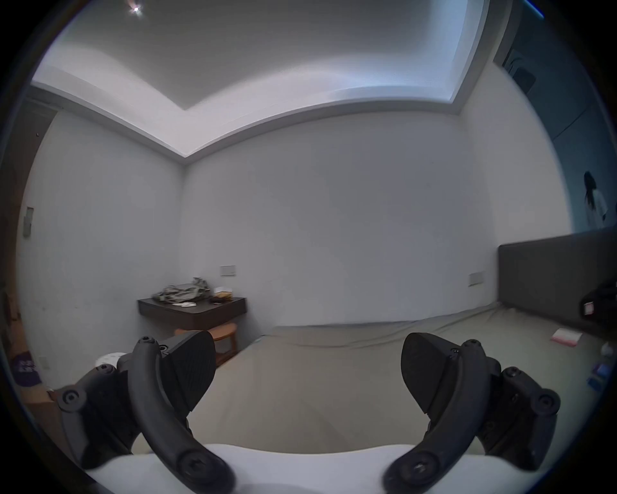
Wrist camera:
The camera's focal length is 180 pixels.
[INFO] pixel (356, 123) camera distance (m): 1.40
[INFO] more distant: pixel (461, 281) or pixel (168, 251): pixel (168, 251)
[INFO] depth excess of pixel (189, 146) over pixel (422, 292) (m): 0.53
